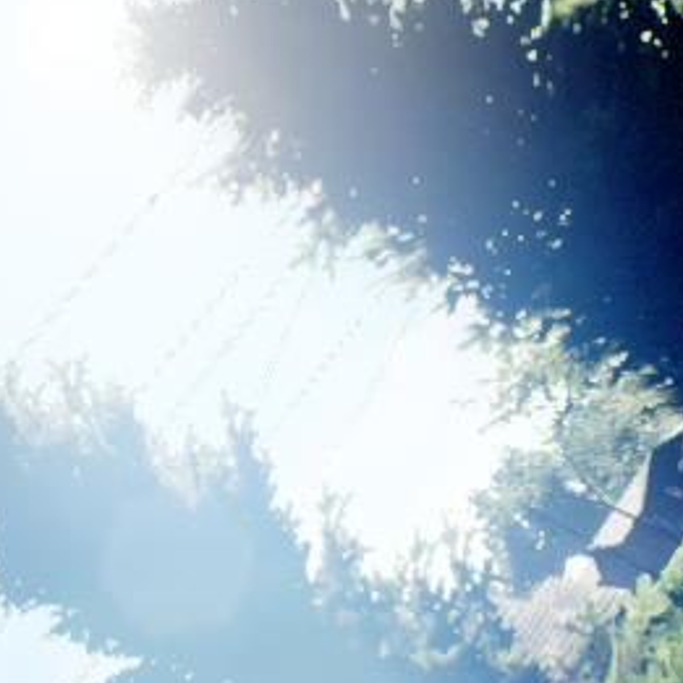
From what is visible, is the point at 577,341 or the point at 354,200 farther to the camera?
the point at 354,200

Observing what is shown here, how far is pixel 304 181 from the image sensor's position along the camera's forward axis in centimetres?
1039

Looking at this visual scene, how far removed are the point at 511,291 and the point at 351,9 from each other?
3333 mm

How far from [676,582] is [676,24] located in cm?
3629

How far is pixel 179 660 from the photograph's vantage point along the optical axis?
634 cm

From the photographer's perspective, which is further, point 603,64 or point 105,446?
point 603,64

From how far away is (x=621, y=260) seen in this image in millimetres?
7776

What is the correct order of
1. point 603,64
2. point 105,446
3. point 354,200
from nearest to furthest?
point 105,446, point 603,64, point 354,200

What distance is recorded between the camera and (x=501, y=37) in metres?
8.85

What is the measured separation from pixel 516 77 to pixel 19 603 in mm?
6929

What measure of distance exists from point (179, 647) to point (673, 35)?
6856 millimetres

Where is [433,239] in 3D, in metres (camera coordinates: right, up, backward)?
(0.84, 1.01, -9.45)

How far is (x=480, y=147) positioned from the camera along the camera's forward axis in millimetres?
9137

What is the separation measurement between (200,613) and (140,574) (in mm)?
749

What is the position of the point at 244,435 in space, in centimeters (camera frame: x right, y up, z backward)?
(-88, -83, -719)

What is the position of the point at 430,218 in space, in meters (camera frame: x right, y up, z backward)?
(0.80, 1.22, -9.42)

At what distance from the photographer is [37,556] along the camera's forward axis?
6.85 metres

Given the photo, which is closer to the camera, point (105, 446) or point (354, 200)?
point (105, 446)

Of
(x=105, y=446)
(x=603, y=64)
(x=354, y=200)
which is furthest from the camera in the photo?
(x=354, y=200)

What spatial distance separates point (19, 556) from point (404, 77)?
5.81m

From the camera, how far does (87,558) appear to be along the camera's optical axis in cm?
616

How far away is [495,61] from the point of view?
9.23 meters

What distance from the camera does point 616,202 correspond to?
27.3ft
